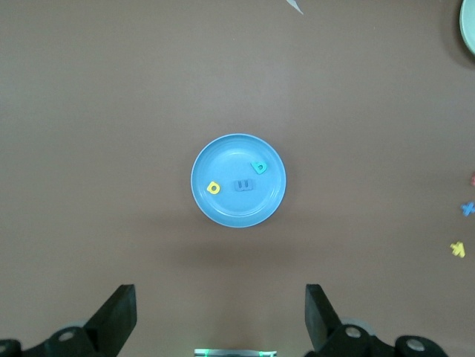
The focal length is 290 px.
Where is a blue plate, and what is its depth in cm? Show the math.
Location: (238, 172)
Endpoints: (191, 180), (285, 180)
Span in the image = 285 - 191 = 94 px
True span ≈ 19.7 cm
Depth = focal length · true span / span in the image = 290 · 19.7 / 94 = 60.8 cm
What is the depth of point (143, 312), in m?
0.67
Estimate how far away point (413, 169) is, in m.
0.62
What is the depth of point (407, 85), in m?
0.60
